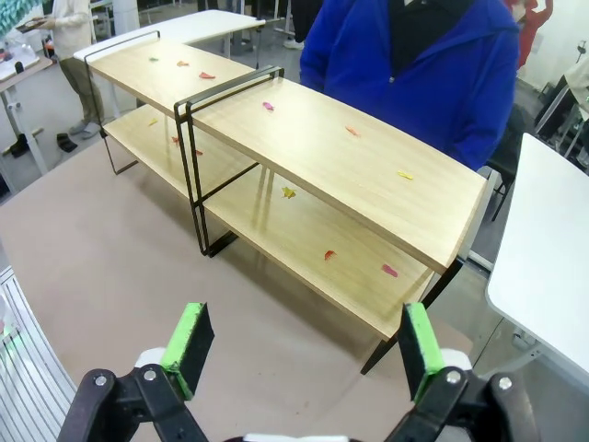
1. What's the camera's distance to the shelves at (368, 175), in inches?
15.3 in
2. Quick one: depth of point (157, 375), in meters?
0.087 m
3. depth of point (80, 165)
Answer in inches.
33.9 in
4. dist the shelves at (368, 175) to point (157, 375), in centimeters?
34.6 cm
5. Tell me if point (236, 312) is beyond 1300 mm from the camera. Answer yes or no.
No
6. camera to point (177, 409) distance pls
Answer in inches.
3.0 in
